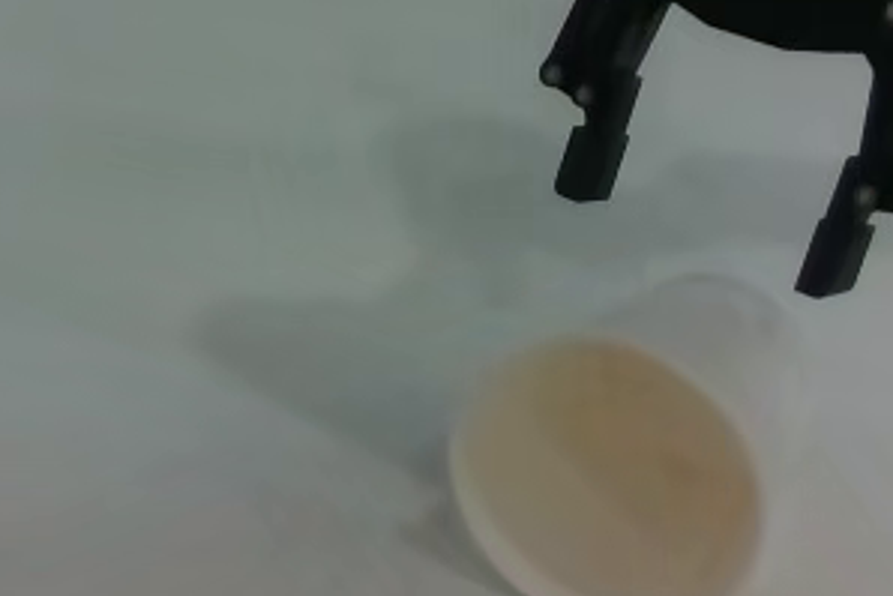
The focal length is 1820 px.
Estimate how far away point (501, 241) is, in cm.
56.8
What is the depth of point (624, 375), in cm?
43.8
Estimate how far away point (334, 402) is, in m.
0.48
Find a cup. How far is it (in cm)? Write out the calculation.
Position in the image: (621, 456)
Edges: (479, 390), (770, 493)
Span in pixels = sqrt((770 - 479)^2 + (493 - 390)^2) = 309 px
True span ≈ 7.4 cm
Distance from the camera = focal length * true span / span in pixels = 1820 * 7.4 / 309 = 43.6 cm
